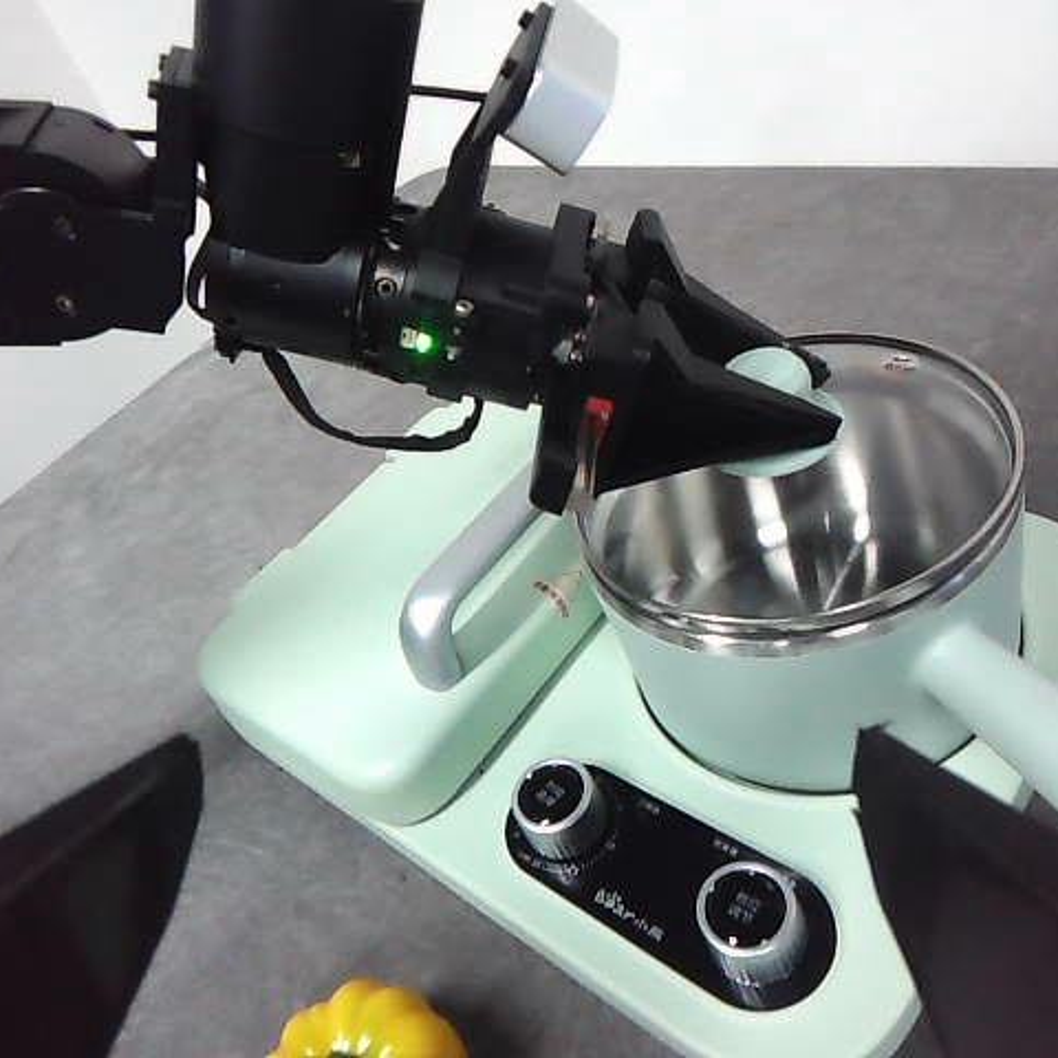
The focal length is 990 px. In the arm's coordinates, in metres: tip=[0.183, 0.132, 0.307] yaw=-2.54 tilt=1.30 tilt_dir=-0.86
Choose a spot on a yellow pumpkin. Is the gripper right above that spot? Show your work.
Yellow pumpkin: at (369, 1019)
Where the gripper would land: below the picture
Gap right in the picture ≈ -0.150 m
Gap up in the picture ≈ 0.097 m
Picture right, in the arm's axes = (cos(yaw), sin(yaw)) = (cos(-2.54), sin(-2.54)) = (-0.824, -0.566)
Picture up, in the arm's axes = (-sin(yaw), cos(yaw)) = (0.566, -0.824)
Move = gap right × picture right + gap up × picture up = -0.150 × (-0.824, -0.566) + 0.097 × (0.566, -0.824) = (0.179, 0.005) m
Goal = tip + move = (0.183, 0.132) + (0.179, 0.005) = (0.362, 0.137) m
Length of the move = √(0.179² + 0.005²) = 0.179 m
Lined up (within 0.02 m)? 0.179 ≥ 0.02, so no
